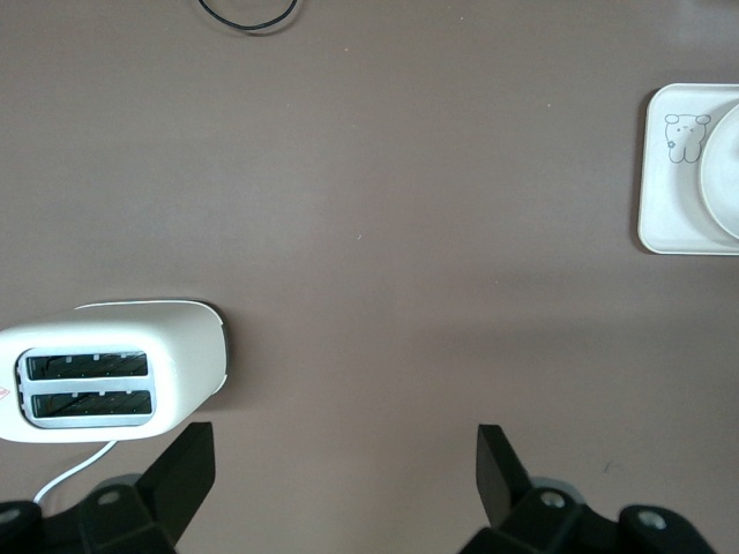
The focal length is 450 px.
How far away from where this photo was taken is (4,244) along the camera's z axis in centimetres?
60.9

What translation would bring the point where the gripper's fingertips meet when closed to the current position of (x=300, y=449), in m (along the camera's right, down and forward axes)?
(-0.092, 0.176, 0.469)

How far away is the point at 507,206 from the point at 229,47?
424 millimetres

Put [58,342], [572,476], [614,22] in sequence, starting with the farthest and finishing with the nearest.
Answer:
[572,476] > [614,22] > [58,342]

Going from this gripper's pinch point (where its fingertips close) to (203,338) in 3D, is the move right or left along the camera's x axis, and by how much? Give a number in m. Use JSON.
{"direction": "left", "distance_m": 0.197}

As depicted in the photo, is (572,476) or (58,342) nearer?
(58,342)

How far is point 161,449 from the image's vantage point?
2.078 ft

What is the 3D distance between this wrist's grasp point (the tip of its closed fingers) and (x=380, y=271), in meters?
0.453

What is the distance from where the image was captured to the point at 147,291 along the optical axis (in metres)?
0.614

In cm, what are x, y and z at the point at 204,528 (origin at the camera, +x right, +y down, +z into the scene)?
(-24.4, 35.8, 64.4)

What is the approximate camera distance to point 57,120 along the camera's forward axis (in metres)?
0.594

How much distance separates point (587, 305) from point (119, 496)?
61.8 centimetres

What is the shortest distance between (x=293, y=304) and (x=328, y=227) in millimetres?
115

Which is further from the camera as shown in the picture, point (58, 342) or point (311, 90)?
point (311, 90)

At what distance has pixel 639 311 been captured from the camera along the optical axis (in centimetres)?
61.3

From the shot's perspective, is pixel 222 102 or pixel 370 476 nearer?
pixel 222 102

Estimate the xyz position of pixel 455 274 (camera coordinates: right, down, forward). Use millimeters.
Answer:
(112, -11, 610)

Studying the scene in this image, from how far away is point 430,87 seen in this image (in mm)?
589

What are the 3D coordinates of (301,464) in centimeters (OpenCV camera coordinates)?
(-10.1, 26.0, 63.5)

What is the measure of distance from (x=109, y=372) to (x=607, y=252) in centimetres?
65.1

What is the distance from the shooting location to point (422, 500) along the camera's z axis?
25.14 inches

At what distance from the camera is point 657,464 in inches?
24.87

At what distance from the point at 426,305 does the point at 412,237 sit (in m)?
0.095

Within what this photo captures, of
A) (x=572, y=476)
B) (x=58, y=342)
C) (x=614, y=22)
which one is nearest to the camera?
(x=58, y=342)

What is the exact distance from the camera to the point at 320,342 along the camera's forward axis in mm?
619

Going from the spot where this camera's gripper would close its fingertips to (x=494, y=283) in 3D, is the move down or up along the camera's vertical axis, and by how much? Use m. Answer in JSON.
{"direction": "up", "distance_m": 0.060}

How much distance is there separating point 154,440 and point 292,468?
201 mm
